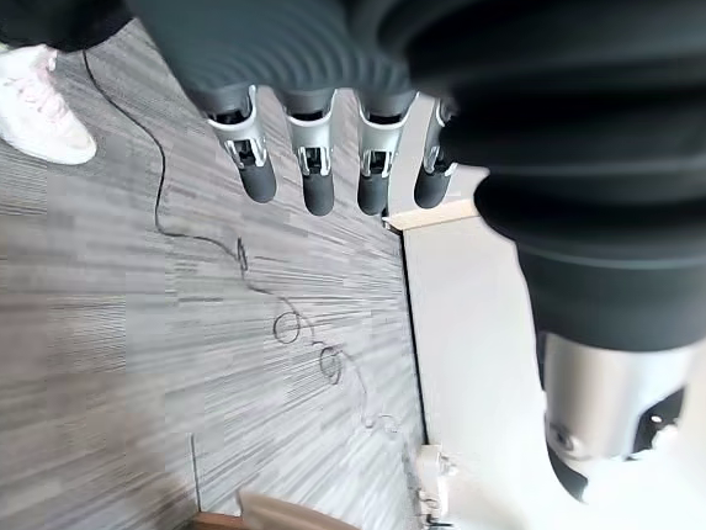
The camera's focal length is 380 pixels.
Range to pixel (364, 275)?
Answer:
1.573 m
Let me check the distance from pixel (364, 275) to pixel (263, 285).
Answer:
0.657 m
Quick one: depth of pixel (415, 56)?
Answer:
0.070 m
